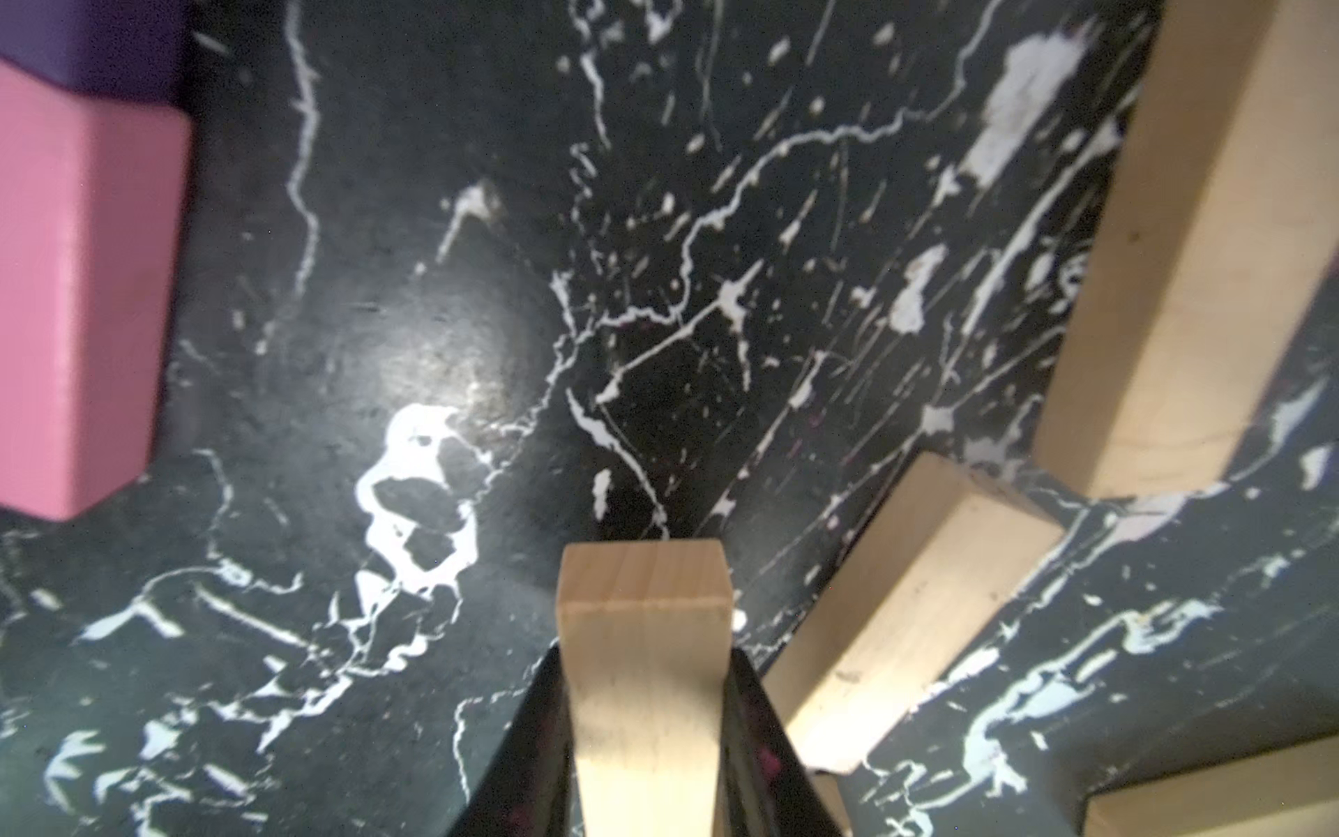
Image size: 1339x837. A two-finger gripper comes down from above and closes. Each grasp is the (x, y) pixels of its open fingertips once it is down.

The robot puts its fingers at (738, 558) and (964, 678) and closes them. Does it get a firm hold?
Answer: Yes

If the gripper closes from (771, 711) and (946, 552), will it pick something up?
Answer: No

